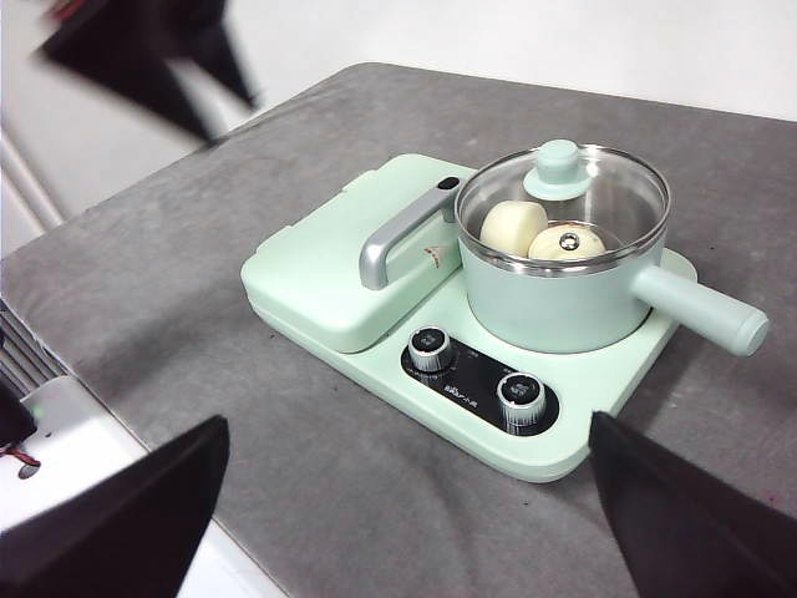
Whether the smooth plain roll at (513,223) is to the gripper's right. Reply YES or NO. YES.
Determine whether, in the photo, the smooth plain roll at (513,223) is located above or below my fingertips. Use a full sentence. The smooth plain roll at (513,223) appears above the fingertips in the photo.
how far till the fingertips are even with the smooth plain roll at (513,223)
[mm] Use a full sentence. Depth-wise, along the approach, the smooth plain roll at (513,223) lies in front of the fingers by 337 mm.
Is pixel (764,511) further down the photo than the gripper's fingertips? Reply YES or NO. YES.
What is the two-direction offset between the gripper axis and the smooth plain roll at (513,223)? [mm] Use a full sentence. To line the gripper up with the smooth plain roll at (513,223) in its own frame, it should move 84 mm to the right and 36 mm down.
